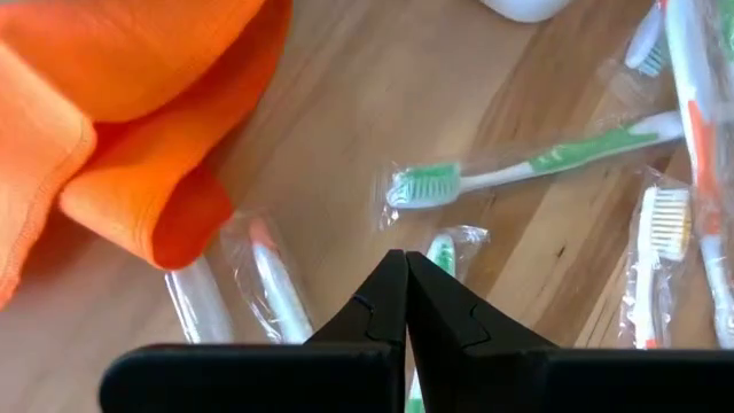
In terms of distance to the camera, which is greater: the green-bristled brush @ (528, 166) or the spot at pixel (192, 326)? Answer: The green-bristled brush @ (528, 166) is more distant.
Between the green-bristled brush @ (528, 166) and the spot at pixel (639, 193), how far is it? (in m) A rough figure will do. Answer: They're about 0.05 meters apart.
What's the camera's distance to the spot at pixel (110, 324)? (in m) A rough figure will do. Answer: 0.13 meters, roughly.
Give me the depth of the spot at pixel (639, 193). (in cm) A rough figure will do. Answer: 16 centimeters, roughly.
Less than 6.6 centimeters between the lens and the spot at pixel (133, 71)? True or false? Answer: False
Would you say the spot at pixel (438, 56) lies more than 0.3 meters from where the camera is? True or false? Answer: False
